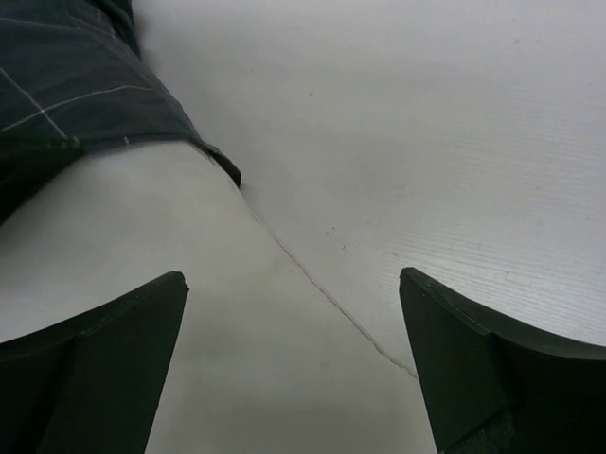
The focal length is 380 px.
[INFO] finger-to-white pillow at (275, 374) gap: 8.1 cm
